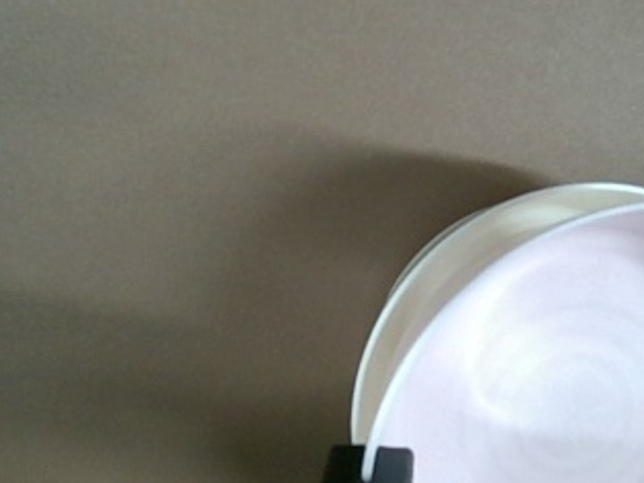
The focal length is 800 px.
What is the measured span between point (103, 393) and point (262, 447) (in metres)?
0.047

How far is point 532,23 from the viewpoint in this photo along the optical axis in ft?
0.711

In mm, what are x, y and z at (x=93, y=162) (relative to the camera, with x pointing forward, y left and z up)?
(216, 59, 21)

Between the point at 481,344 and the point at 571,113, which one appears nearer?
the point at 481,344

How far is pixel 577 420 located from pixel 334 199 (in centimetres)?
8.8

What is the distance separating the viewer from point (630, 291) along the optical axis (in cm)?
19.2

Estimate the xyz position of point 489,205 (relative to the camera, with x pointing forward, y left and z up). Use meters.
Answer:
(0.226, -0.049, 0.010)

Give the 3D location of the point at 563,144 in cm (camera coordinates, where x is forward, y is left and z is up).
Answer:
(22.4, -7.0, 2.8)

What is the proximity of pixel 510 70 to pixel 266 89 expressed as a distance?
0.068 m

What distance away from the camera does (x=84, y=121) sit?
21.4 cm

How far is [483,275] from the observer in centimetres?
16.6

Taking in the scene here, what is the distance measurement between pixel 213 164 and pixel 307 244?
0.110 feet

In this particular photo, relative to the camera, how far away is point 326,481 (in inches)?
5.89

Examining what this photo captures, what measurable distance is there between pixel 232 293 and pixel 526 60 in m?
0.105

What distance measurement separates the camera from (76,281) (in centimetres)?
22.1

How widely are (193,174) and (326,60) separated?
0.155ft

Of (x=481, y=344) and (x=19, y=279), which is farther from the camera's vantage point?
(x=19, y=279)

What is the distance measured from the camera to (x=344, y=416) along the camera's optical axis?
234 millimetres

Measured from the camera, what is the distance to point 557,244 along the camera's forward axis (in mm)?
190

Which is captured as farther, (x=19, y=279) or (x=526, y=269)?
(x=19, y=279)

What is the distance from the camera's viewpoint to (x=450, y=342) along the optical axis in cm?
19.6
